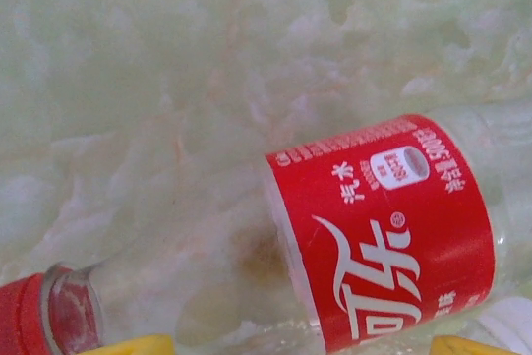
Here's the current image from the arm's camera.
Prompt: To find the red-labelled bottle at (385, 239) in a copy of this photo rotated 180 degrees, should you look on the right or left?
Response: left

Prompt: A gripper sweeps horizontally across the image from the right edge to the left edge. Which does it pass first, the red-labelled bottle at (385, 239) or the white cap at (529, 327)?
Response: the white cap

Prompt: If you push the white cap at (529, 327) sideways from its right side, as seen from the camera, does it move toward the gripper or away from the gripper?
Response: toward the gripper

